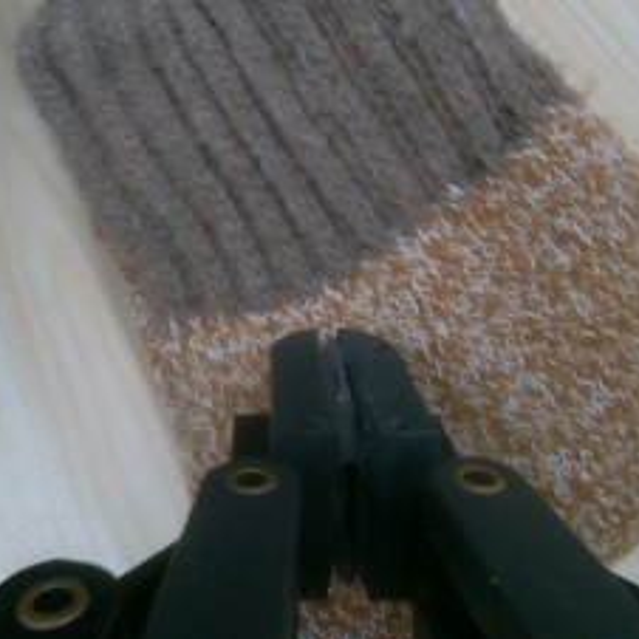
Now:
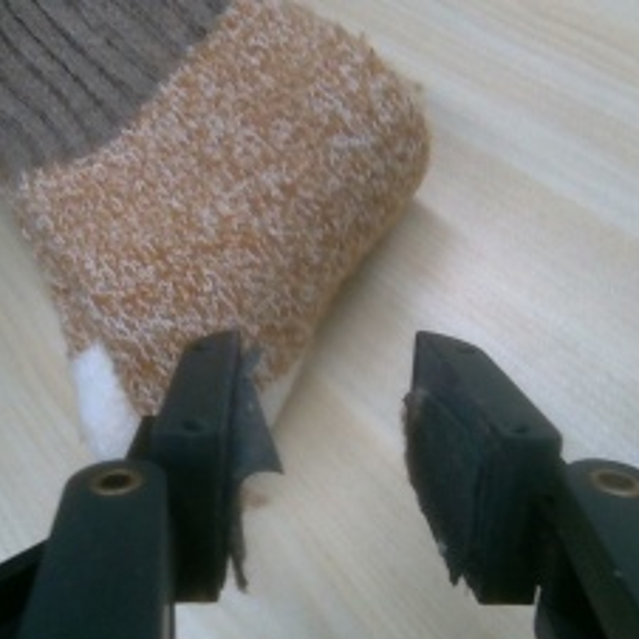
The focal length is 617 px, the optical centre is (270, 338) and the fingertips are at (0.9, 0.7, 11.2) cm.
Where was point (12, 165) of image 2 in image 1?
[155, 297]
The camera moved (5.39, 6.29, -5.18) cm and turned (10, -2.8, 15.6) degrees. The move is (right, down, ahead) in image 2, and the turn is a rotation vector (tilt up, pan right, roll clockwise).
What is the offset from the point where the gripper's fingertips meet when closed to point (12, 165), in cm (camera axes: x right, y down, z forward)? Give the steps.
Same point in image 1: (155, 297)
Lens distortion: small
With the camera's turn undone = (155, 297) rotated by (-10, 2.8, -15.6) degrees = (193, 432)
Parallax in y = 432 - 165 = 267 px
Pixels from centre = 432 - 338 = 94 px
Depth = (focal length * move down - pixels from centre * move ahead) / parallax = (617 * 6.29 - 94 * (-5.18)) / 267 = (3880.93 - (-486.92)) / 267 = 4367.85 / 267 = 16.4 cm
Right of the camera = (x - centre x) * depth / focal length = (12 - 270) * 16.4 / 617 = -6.9 cm
Down from the camera = (y - centre y) * depth / focal length = (165 - 338) * 16.4 / 617 = -4.6 cm
Offset = (right, down, depth) - fingertips = (-6.9, -4.6, 16.4) - (0.9, 0.7, 11.2) = (-7.8, -5.3, 5.2) cm
Between the fingers? no
